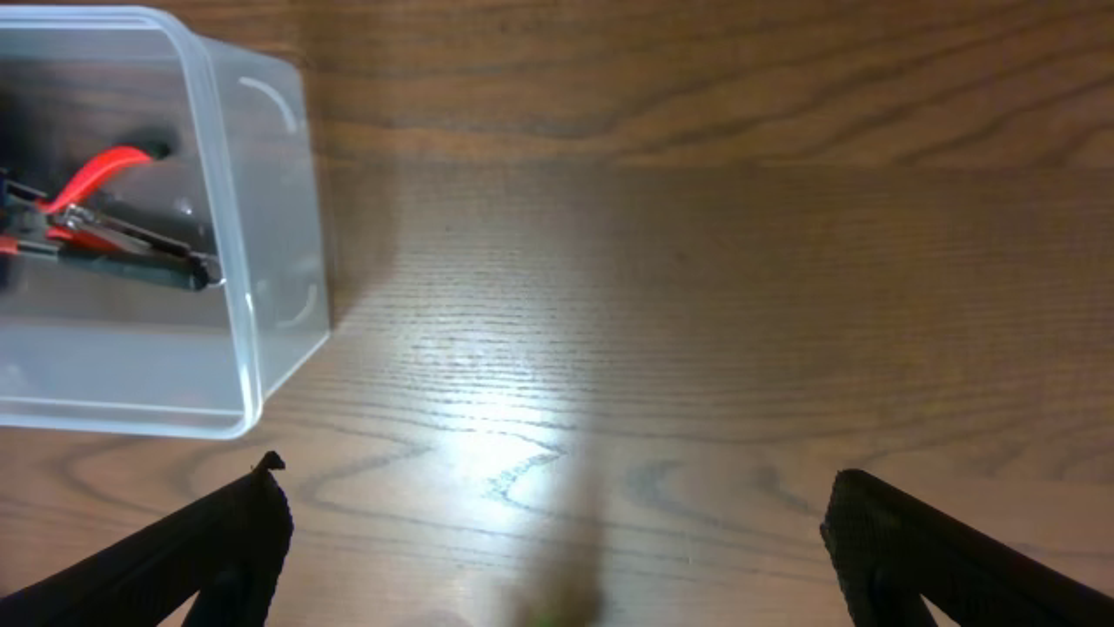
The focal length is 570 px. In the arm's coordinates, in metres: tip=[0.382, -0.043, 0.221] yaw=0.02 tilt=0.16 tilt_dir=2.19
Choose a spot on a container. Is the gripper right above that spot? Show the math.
Container: at (133, 357)
Going straight down, the gripper lands at: (592, 253)
Offset right in the picture ≈ -0.302 m
Offset up in the picture ≈ -0.079 m
Picture right, in the arm's axes = (cos(yaw), sin(yaw)) = (cos(0.02), sin(0.02)) = (1.000, 0.020)
Picture up, in the arm's axes = (-sin(yaw), cos(yaw)) = (-0.020, 1.000)
Move = offset right × picture right + offset up × picture up = -0.302 × (1.000, 0.020) + (-0.079) × (-0.020, 1.000) = (-0.300, -0.085) m
Goal = tip + move = (0.382, -0.043) + (-0.300, -0.085) = (0.082, -0.128) m
Length of the move = √((-0.300)² + (-0.085)²) = 0.312 m
Lined up (within 0.02 m)? 0.312 ≥ 0.02, so no
